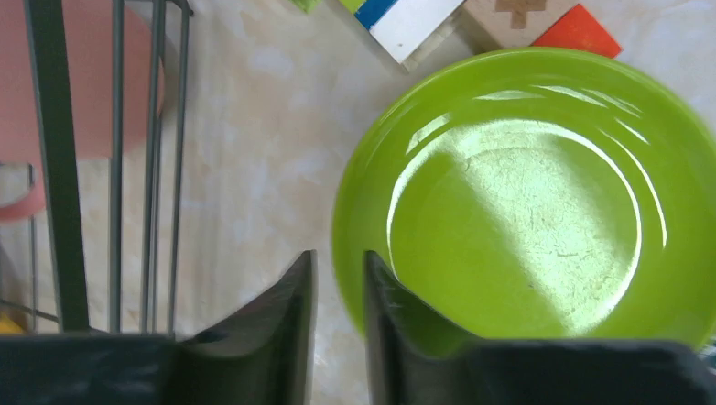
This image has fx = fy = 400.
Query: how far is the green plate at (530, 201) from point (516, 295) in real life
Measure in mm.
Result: They're about 43 millimeters apart.
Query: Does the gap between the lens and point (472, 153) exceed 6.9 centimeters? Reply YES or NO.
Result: YES.
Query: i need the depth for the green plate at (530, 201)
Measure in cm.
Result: Close to 17.3 centimeters.
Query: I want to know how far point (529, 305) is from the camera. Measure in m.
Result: I'd say 0.177 meters.
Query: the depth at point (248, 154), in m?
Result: About 0.219 meters.
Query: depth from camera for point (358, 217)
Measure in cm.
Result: Looks like 17.2 centimeters.
